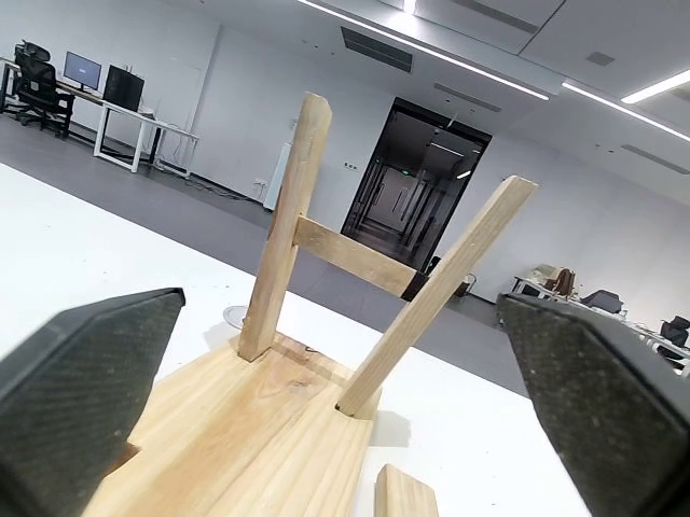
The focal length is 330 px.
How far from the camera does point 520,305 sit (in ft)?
0.28

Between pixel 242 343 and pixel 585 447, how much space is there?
0.796 ft

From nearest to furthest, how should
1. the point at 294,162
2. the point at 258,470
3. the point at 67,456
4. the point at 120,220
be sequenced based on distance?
1. the point at 67,456
2. the point at 258,470
3. the point at 294,162
4. the point at 120,220

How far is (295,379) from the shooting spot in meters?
0.27

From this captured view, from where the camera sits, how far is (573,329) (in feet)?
0.21

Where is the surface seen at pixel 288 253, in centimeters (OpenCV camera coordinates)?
(-4.5, -1.8, 26.3)

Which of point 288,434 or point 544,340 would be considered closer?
point 544,340

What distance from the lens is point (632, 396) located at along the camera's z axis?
0.169 ft

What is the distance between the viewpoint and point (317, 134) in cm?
24.6

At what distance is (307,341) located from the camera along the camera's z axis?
0.37 meters

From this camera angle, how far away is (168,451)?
16.6 cm

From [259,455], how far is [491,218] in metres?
0.21

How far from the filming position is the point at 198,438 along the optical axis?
180 mm

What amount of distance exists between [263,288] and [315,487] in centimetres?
14.3

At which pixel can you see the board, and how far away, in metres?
(238,442), 0.188 metres

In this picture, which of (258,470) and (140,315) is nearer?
(140,315)

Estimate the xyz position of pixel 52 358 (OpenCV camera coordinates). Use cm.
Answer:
(-4.7, 1.3, 5.3)

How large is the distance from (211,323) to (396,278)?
7.46 inches
